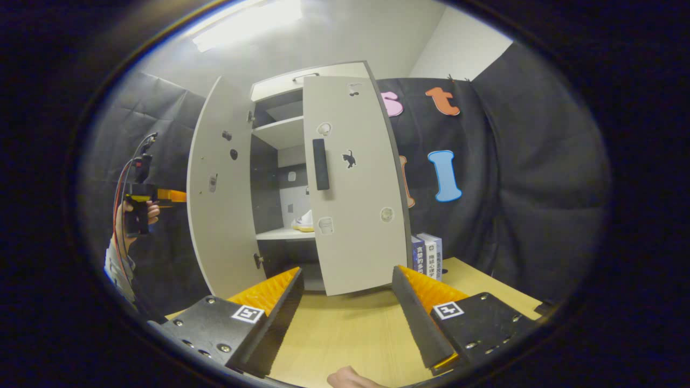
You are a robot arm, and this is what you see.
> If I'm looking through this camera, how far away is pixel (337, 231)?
Its depth is about 435 millimetres.
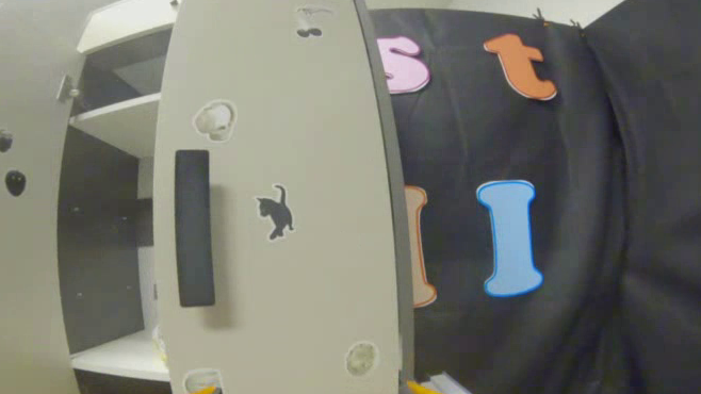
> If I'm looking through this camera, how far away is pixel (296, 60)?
Its depth is about 394 millimetres.
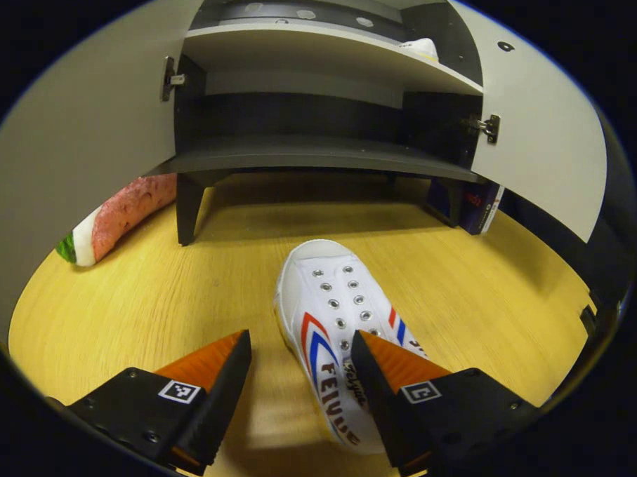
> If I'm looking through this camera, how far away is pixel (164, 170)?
Its depth is about 174 millimetres.
